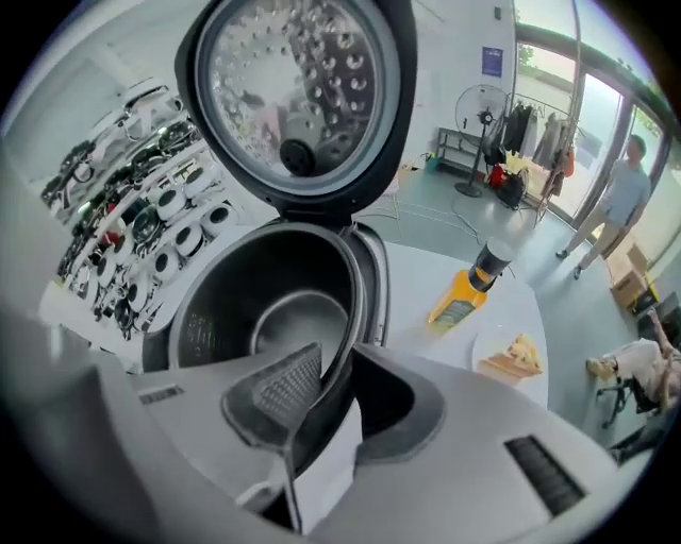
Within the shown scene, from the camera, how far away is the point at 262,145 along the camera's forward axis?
165 mm

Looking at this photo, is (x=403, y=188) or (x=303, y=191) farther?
(x=403, y=188)

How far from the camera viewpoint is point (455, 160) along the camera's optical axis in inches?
86.29

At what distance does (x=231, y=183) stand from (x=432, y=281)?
1.466 m

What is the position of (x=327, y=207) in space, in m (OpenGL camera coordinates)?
(-0.015, 0.074, -0.192)

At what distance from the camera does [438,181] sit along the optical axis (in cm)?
206.0

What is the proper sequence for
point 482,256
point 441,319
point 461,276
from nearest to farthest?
point 482,256 < point 461,276 < point 441,319

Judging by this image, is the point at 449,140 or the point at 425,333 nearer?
the point at 425,333

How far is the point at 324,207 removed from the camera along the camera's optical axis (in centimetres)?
19.4

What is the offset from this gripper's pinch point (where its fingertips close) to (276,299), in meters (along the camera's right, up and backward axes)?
(-0.069, 0.015, -0.078)

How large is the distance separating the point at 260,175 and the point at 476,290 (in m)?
0.325

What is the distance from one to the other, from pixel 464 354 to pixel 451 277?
0.560ft

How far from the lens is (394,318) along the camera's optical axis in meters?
0.307

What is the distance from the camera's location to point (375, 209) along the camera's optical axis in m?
1.790

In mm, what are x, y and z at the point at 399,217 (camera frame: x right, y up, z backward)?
(657, 545, -1642)

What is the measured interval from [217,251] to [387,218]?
1.575 m

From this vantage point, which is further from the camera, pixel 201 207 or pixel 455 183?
pixel 455 183

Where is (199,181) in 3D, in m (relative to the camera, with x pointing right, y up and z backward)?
(-1.062, 0.658, -0.905)

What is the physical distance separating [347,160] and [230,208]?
1526 millimetres

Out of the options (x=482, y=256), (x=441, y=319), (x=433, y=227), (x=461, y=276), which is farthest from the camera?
(x=433, y=227)

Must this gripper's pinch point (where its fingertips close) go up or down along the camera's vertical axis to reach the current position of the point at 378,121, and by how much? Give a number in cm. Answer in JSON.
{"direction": "up", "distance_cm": 17.4}

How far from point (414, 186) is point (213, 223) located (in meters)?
2.447

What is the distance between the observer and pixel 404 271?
365mm

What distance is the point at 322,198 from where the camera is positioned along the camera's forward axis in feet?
0.602

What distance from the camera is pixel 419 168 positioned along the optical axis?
2.411 meters

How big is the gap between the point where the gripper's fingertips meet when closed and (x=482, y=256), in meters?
0.185

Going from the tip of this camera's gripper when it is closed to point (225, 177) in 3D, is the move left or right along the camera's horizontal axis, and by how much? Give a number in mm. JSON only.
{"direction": "left", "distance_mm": 970}
